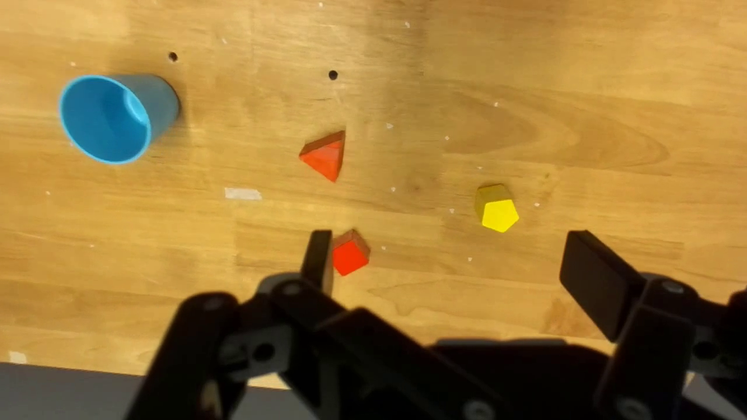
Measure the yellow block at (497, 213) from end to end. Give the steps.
True size ≈ 5.5 cm
Opposite edges: (486, 186), (504, 231)
Size in the image = √((504 − 486)² + (231 − 186)²) = 48 px
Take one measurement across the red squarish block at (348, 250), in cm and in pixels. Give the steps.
True size ≈ 4.5 cm
Opposite edges: (339, 235), (358, 268)
Size in the image = √((358 − 339)² + (268 − 235)²) = 38 px
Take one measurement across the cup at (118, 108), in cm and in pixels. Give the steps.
True size ≈ 8.2 cm
Opposite edges: (118, 74), (120, 163)
Size in the image = √((120 − 118)² + (163 − 74)²) = 89 px
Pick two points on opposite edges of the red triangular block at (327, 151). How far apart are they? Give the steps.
True size ≈ 5.2 cm
Opposite edges: (315, 169), (341, 131)
Size in the image = √((341 − 315)² + (169 − 131)²) = 46 px
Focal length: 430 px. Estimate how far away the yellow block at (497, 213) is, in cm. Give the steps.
Distance from the camera = focal length × true size ÷ size in the image = 430 × 5.5 ÷ 48 = 49.3 cm
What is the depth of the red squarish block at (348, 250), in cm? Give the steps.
Distance from the camera = focal length × true size ÷ size in the image = 430 × 4.5 ÷ 38 = 50.9 cm
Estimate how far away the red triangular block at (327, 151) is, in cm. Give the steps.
Distance from the camera = focal length × true size ÷ size in the image = 430 × 5.2 ÷ 46 = 48.6 cm
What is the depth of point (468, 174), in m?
0.49
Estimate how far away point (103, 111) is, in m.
0.44
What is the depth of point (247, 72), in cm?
45.5
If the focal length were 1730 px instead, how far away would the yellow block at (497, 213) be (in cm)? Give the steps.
Distance from the camera = focal length × true size ÷ size in the image = 1730 × 5.5 ÷ 48 = 198.2 cm
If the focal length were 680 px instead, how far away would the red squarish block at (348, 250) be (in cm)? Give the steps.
Distance from the camera = focal length × true size ÷ size in the image = 680 × 4.5 ÷ 38 = 80.5 cm
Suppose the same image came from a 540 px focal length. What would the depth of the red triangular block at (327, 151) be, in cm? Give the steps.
Distance from the camera = focal length × true size ÷ size in the image = 540 × 5.2 ÷ 46 = 61.0 cm
